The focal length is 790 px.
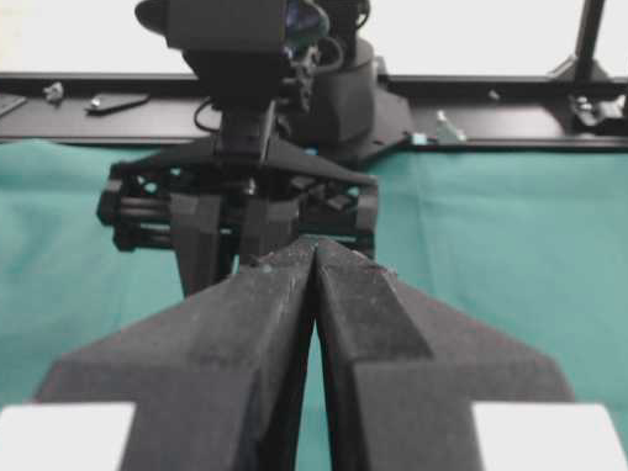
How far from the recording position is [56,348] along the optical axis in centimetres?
47.4

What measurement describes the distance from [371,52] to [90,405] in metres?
0.683

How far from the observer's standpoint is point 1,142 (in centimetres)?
66.8

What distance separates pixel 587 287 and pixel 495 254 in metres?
0.069

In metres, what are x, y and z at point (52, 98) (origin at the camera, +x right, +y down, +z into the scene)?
(-0.253, -0.133, 0.756)

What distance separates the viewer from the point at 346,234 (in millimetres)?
359

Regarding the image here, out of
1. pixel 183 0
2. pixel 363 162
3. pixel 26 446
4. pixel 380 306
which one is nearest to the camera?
pixel 26 446

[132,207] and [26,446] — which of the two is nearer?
[26,446]

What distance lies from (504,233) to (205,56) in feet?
1.138

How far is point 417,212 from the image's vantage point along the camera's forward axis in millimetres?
623

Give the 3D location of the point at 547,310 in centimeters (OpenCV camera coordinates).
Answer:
(15.9, 5.1, 53.8)

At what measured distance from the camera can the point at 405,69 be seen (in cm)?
87.5

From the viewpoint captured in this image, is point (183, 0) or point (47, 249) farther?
point (47, 249)

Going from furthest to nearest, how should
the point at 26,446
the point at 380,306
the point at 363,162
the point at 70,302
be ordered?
the point at 363,162
the point at 70,302
the point at 380,306
the point at 26,446

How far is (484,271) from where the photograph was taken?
0.567 meters

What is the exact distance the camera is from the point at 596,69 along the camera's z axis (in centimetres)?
84.6

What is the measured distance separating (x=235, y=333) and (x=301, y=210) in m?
0.288

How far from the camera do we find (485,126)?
76.2cm

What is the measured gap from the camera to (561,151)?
720 millimetres

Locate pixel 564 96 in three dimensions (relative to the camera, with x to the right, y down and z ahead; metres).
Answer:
(0.263, -0.146, 0.826)

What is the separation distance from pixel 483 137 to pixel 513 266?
7.80 inches

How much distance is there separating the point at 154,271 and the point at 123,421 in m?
0.493
